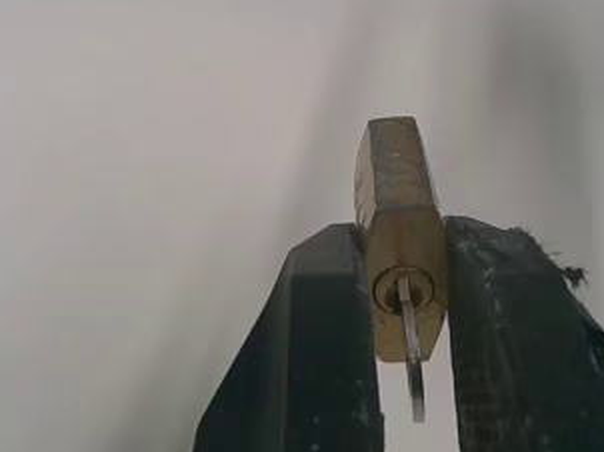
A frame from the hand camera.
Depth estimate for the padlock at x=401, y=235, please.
95 millimeters
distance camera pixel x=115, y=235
231 millimeters
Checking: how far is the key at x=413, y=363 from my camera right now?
98 millimeters
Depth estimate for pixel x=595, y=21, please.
417 millimeters
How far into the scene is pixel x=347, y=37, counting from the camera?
340 millimeters
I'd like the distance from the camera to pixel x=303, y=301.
76 millimeters
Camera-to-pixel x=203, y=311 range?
224 millimeters
